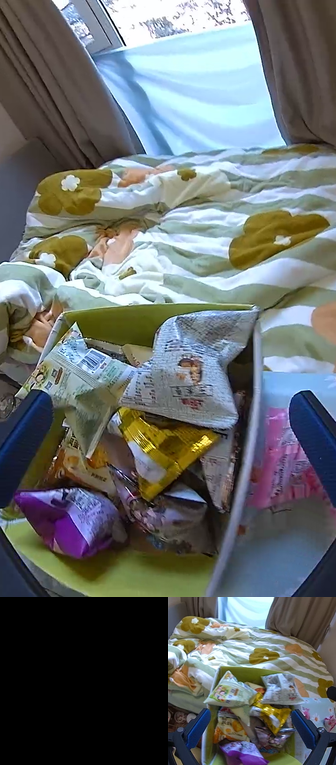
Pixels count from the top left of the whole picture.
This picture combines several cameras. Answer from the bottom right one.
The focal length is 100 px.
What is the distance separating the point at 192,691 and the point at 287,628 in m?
1.201

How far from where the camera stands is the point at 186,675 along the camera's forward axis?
50.7 centimetres

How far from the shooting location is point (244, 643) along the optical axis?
855mm

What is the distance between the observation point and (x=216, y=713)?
0.256m

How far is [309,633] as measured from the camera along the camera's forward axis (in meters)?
1.140

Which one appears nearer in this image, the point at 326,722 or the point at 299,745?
the point at 299,745

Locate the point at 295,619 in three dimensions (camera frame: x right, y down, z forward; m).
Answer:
(0.552, -0.774, 0.932)

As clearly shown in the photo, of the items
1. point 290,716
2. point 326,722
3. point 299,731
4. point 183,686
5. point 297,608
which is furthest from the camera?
point 297,608

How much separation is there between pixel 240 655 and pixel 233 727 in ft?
2.026

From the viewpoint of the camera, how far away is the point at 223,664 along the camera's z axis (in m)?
0.619

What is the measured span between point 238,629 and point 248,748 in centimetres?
94.5

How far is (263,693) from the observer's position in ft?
0.984

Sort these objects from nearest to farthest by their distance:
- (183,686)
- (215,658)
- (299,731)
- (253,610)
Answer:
1. (299,731)
2. (183,686)
3. (215,658)
4. (253,610)

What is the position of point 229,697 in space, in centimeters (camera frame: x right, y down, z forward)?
(-5.1, 3.8, 20.8)

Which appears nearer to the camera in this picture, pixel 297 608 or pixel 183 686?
pixel 183 686

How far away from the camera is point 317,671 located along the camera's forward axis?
83.5cm

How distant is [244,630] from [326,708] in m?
0.943

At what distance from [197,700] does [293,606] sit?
1.322 metres

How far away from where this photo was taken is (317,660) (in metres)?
0.950

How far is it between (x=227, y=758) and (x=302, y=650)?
115.8 cm

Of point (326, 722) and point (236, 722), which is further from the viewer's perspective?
point (326, 722)

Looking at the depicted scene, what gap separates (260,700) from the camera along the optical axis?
0.266 metres

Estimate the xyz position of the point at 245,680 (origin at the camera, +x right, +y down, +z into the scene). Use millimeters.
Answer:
(-23, -1, 327)
